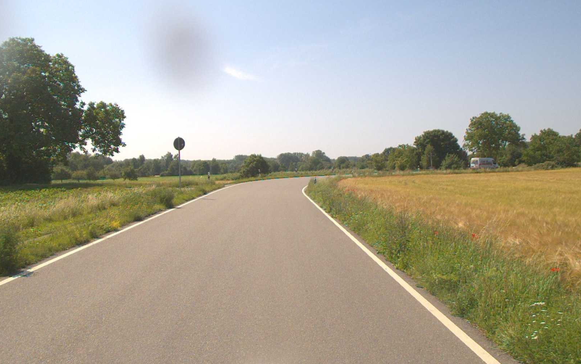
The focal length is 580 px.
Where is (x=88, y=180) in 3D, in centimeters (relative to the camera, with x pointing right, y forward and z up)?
(-1871, 5414, 19)

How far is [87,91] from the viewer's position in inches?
2464

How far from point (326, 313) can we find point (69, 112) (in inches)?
2328

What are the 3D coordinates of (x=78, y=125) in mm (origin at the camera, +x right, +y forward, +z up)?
(-21976, 60288, 5540)

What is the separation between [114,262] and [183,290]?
2504mm

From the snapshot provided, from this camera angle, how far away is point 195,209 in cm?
2125

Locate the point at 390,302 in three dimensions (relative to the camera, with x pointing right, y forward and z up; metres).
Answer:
(1.16, 6.88, -1.34)

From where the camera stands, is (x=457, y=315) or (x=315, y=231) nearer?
(x=457, y=315)

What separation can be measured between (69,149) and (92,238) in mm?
50719

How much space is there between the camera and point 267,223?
16.5 m

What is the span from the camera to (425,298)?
295 inches

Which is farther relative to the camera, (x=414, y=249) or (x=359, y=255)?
(x=359, y=255)

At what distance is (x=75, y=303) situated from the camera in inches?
263

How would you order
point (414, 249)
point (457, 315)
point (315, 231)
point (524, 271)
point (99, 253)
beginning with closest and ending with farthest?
point (457, 315), point (524, 271), point (414, 249), point (99, 253), point (315, 231)

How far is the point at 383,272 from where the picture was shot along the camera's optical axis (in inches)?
347

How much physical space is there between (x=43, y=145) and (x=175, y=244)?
52.8m

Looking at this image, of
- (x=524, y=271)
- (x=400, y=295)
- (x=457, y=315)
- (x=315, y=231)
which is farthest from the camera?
(x=315, y=231)

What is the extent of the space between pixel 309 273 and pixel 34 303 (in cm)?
383

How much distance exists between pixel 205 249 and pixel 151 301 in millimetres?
4204

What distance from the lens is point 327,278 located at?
8236 millimetres

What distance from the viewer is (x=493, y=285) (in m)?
5.92

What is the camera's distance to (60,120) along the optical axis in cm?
5775

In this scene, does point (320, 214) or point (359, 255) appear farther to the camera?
point (320, 214)
